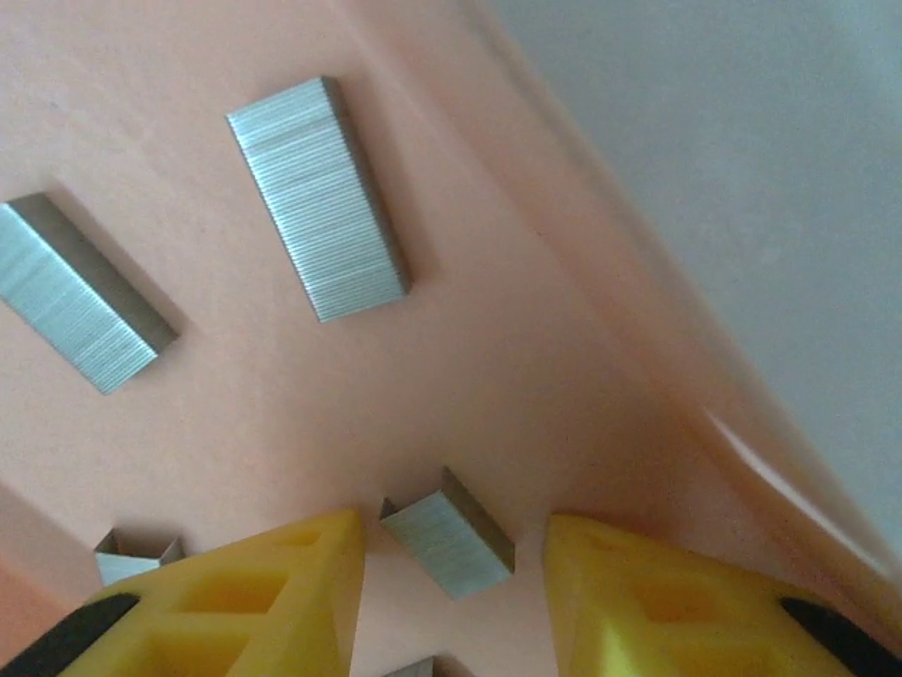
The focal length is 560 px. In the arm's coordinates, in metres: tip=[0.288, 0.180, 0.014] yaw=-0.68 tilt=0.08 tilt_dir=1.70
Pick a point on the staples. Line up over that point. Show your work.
Staples: pixel (447, 542)
Where the gripper would land: (456, 536)
Error right in the picture ≈ -0.002 m
Error up in the picture ≈ 0.004 m
Picture right, in the arm's axes = (cos(yaw), sin(yaw)) = (cos(-0.68), sin(-0.68)) = (0.778, -0.629)
Picture up, in the arm's axes = (-sin(yaw), cos(yaw)) = (0.629, 0.778)
Move = error right × picture right + error up × picture up = -0.002 × (0.778, -0.629) + 0.004 × (0.629, 0.778) = (0.001, 0.004) m
Goal = tip + move = (0.288, 0.180) + (0.001, 0.004) = (0.289, 0.184) m
Length of the move = √(0.001² + 0.004²) = 0.004 m
Lined up before moving (within 0.02 m)? 0.004 < 0.02, so yes
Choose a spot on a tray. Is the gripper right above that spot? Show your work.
Tray: pixel (592, 382)
Where the gripper would land: (456, 536)
Error right in the picture ≈ 0.018 m
Error up in the picture ≈ 0.031 m
Picture right, in the arm's axes = (cos(yaw), sin(yaw)) = (cos(-0.68), sin(-0.68)) = (0.778, -0.629)
Picture up, in the arm's axes = (-sin(yaw), cos(yaw)) = (0.629, 0.778)
Move = error right × picture right + error up × picture up = 0.018 × (0.778, -0.629) + 0.031 × (0.629, 0.778) = (0.034, 0.013) m
Goal = tip + move = (0.288, 0.180) + (0.034, 0.013) = (0.322, 0.193) m
Length of the move = √(0.034² + 0.013²) = 0.036 m
Lined up (within 0.02 m)? 0.036 ≥ 0.02, so no
